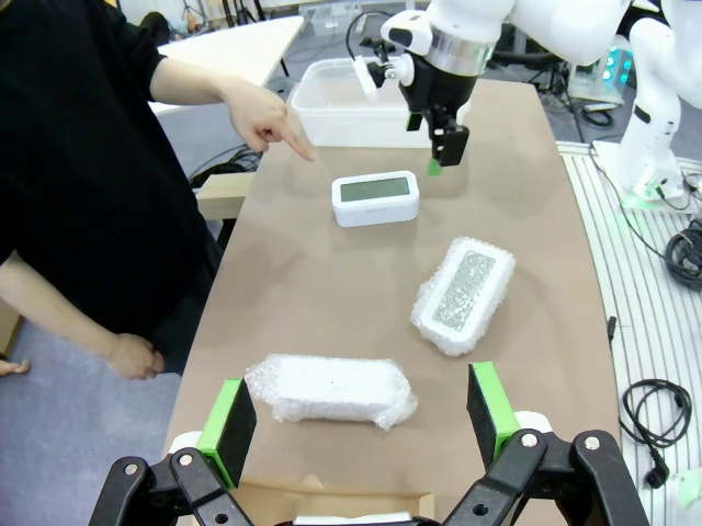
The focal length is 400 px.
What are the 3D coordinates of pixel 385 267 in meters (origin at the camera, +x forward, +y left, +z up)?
(0.588, -0.046, 0.002)

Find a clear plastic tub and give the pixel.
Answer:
(329, 104)

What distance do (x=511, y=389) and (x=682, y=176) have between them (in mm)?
853

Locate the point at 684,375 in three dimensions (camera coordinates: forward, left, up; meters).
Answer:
(0.535, -0.611, -0.196)

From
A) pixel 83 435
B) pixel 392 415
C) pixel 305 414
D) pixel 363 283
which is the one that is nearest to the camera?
pixel 392 415

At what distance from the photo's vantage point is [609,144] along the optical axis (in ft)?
2.813

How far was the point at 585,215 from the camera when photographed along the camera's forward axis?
2.510 feet

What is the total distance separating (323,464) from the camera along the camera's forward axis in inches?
17.28

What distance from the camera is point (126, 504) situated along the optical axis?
0.243 ft

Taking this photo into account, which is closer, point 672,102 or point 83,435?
point 672,102

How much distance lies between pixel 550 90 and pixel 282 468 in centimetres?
251.5

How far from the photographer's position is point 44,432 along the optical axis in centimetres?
137.4

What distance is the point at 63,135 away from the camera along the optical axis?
1.316ft

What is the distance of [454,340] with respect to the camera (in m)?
0.457

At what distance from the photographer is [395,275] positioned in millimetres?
580

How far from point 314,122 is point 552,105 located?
208.0cm

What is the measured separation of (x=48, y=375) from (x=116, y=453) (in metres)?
0.642

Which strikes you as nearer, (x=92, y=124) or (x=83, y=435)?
(x=92, y=124)

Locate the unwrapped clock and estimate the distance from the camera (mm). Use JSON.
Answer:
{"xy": [375, 198], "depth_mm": 609}
